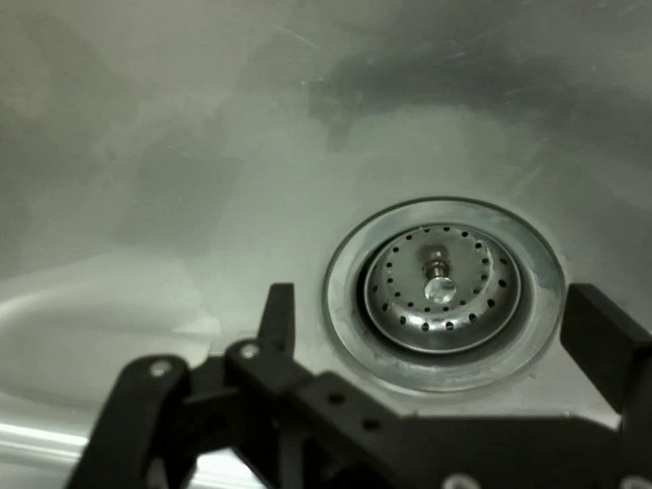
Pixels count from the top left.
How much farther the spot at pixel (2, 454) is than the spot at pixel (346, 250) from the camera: 1.9 in.
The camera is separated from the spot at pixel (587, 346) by 5.6 in.
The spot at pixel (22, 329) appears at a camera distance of 10.8 in.
